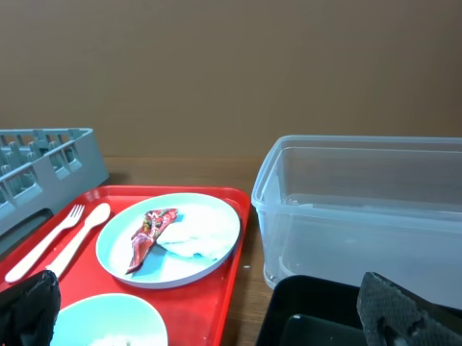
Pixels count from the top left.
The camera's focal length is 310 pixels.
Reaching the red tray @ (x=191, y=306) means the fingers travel 1.9cm to the left, 18.1cm down and 15.6cm forward.
